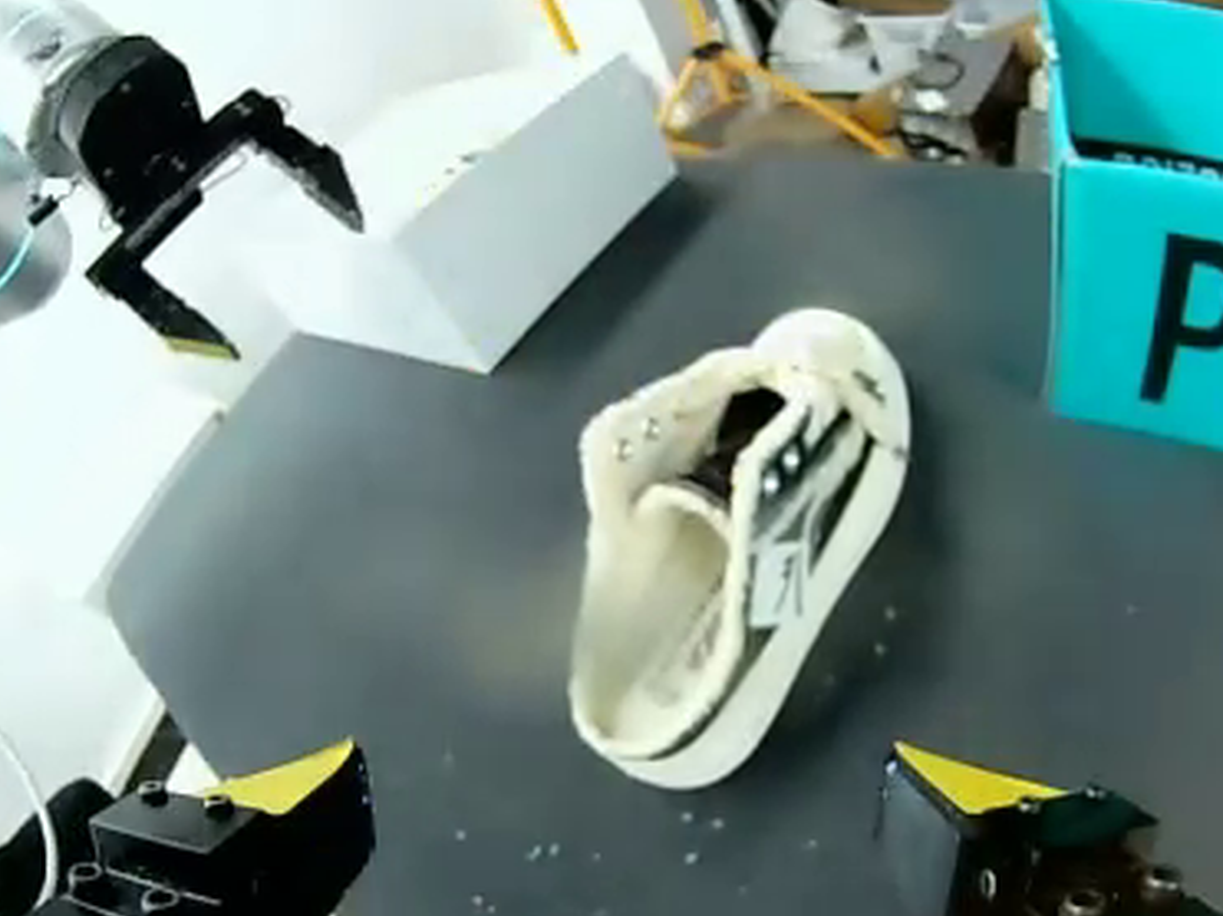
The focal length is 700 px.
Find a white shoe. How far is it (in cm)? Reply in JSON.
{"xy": [746, 476], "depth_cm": 25.6}
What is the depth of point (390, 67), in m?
1.507
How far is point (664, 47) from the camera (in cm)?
199.8
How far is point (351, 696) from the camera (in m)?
0.395
